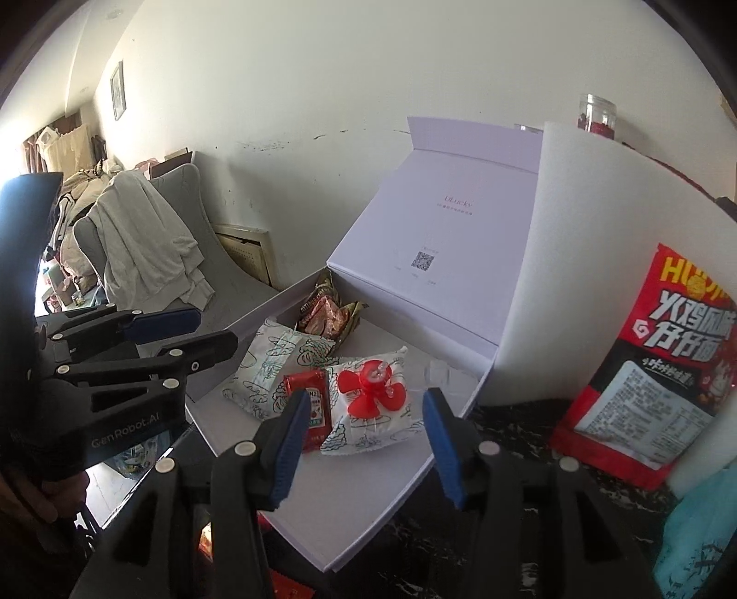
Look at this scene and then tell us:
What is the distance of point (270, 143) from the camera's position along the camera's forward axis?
1.935 ft

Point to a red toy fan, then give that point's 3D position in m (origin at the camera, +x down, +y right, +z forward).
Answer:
(373,392), at (0.054, 0.006, 0.206)

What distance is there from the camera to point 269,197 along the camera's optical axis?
2.331 feet

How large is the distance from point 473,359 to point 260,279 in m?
0.835

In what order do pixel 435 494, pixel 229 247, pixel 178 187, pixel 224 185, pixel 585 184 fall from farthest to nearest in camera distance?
pixel 229 247 > pixel 224 185 > pixel 178 187 > pixel 435 494 > pixel 585 184

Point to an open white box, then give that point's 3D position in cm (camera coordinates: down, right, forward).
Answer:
(387, 489), at (13.4, 1.7, 19.5)

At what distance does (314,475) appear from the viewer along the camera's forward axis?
0.674ft

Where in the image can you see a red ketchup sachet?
(316, 406)

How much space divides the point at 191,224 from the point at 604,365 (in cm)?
97.2

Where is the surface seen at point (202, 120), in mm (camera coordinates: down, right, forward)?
(-658, -540, 644)

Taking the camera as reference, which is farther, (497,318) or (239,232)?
(239,232)

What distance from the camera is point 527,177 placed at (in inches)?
10.68

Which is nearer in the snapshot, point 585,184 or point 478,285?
point 585,184

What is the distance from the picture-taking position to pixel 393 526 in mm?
174

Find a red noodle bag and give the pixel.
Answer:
(659, 364)

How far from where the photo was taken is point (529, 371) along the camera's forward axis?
0.686ft

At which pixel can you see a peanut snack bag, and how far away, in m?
(325, 314), 0.287 m

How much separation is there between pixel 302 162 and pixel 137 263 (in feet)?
1.670

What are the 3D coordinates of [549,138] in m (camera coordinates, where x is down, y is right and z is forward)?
(-0.109, 0.111, 0.117)

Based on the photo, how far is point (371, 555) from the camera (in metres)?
0.156

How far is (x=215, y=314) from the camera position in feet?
2.468

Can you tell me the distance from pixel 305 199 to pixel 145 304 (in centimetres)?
51.4
